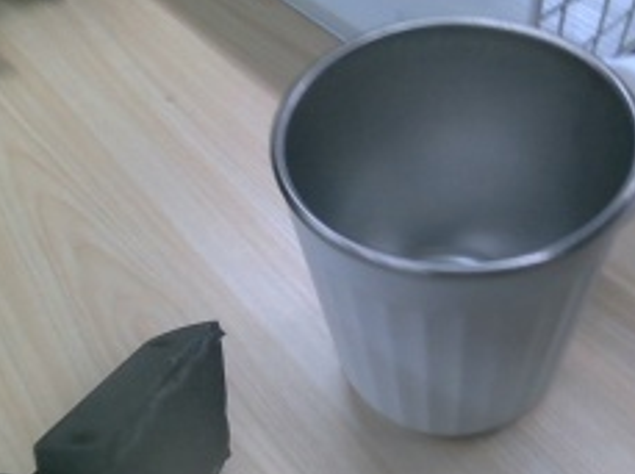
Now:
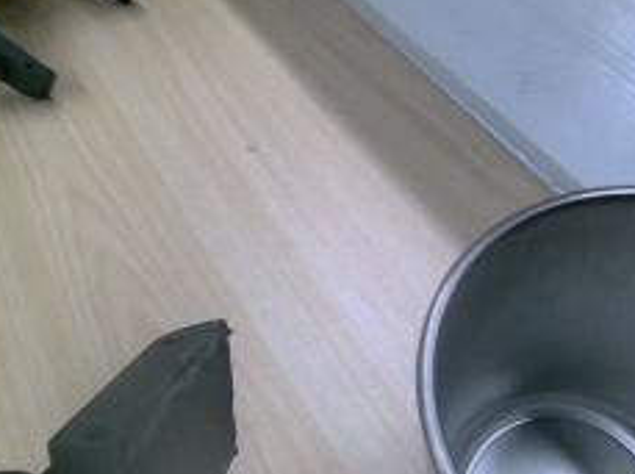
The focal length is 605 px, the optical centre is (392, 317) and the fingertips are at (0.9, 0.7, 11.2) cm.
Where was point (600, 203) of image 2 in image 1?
[415, 38]
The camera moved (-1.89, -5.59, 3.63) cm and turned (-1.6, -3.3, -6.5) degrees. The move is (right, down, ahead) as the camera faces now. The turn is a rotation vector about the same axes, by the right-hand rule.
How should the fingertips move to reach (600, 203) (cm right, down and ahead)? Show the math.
Same point in image 1: (415, 38)
Lens distortion: small
Corrected for the turn = (415, 38) rotated by (1.6, 3.3, 6.5) degrees = (484, 22)
Shift in y = 22 - 203 = -181 px
Pixels from centre = 22 - 317 = -295 px
Depth = (focal length * move down - pixels from centre * move ahead) / shift = (605 * (-5.59) - (-295) * 3.63) / (-181) = (-3381.95 - (-1070.85)) / (-181) = -2311.1 / (-181) = 12.8 cm
Right of the camera = (x - centre x) * depth / focal length = (600 - 392) * 12.8 / 605 = 4.4 cm
Down from the camera = (y - centre y) * depth / focal length = (203 - 317) * 12.8 / 605 = -2.4 cm
From the fingertips = (right, down, depth) - fingertips = (4.4, -2.4, 12.8) - (0.9, 0.7, 11.2) = (3.5, -3.1, 1.6) cm
Between the fingers? no
